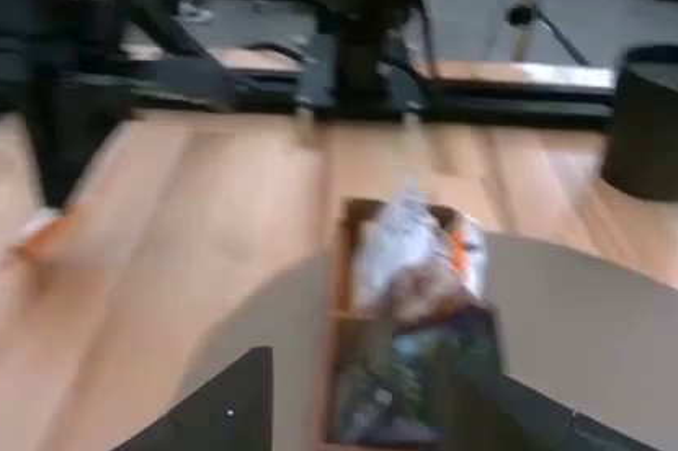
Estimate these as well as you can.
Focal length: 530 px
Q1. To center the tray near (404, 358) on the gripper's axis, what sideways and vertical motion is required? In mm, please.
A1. 33 to the right; 64 down

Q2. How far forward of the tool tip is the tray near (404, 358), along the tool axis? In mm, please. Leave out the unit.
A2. 120

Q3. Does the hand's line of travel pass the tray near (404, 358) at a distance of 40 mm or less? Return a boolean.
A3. False

